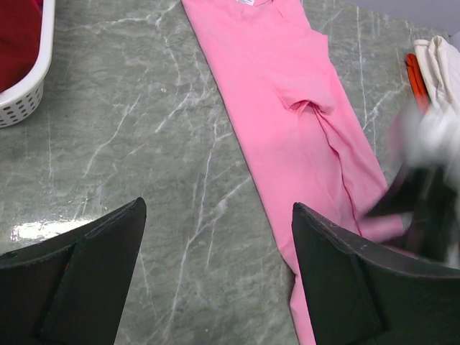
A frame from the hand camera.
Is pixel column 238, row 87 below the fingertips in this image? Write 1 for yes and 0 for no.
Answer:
0
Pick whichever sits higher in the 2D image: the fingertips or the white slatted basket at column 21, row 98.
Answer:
the white slatted basket at column 21, row 98
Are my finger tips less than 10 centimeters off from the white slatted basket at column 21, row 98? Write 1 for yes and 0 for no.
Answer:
0
